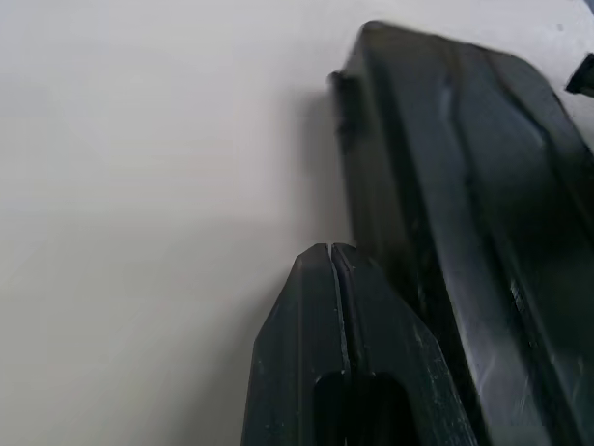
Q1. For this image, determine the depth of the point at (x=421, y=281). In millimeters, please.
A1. 81 mm

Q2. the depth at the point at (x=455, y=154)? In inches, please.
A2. 4.0 in

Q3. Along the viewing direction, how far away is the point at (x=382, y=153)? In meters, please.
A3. 0.101 m

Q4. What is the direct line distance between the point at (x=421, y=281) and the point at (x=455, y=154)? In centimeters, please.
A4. 4.1 cm

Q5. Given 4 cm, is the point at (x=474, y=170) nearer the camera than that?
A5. no

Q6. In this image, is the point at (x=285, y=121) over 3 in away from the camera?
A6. yes

